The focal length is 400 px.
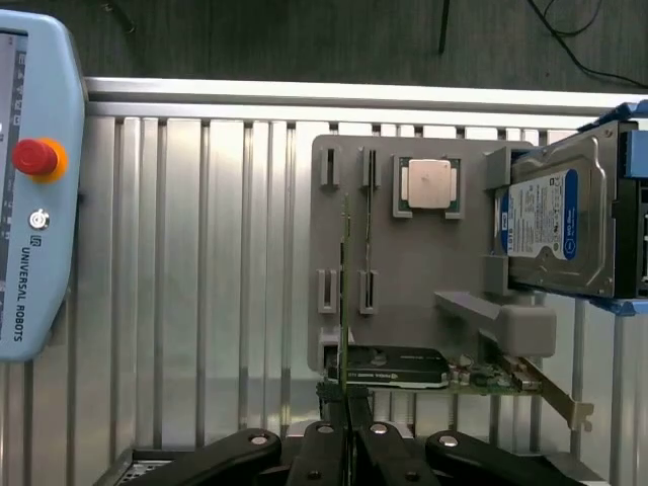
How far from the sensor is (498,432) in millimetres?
377

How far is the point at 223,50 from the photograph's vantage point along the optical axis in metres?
1.20

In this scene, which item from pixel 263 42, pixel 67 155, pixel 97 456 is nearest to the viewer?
pixel 67 155

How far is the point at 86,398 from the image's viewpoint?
1.197 feet

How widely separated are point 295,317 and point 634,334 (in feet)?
1.07

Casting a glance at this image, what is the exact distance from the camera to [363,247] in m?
0.36

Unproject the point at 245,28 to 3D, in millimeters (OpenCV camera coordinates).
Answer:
(-237, -667, 1206)

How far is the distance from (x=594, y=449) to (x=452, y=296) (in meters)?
0.21

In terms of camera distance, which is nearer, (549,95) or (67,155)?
(67,155)

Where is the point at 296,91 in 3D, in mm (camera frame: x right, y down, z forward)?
(-25, -145, 370)

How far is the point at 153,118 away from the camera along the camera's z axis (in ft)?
1.20

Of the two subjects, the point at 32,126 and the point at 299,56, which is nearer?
the point at 32,126

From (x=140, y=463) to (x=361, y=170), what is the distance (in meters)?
0.34

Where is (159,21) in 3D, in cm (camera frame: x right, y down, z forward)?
(-49.7, -68.5, 119.6)

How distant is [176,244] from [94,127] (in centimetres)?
13.2

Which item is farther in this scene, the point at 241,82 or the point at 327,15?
the point at 327,15

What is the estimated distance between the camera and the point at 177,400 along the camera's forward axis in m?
0.37

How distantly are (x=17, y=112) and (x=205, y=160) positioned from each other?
0.16m

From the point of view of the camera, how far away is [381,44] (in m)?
1.22

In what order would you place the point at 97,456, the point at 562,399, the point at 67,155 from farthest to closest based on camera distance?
the point at 97,456
the point at 67,155
the point at 562,399

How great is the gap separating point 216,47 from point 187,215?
3.397ft

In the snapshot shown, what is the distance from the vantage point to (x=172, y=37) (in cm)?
119.7

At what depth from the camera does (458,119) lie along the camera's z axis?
37.5cm
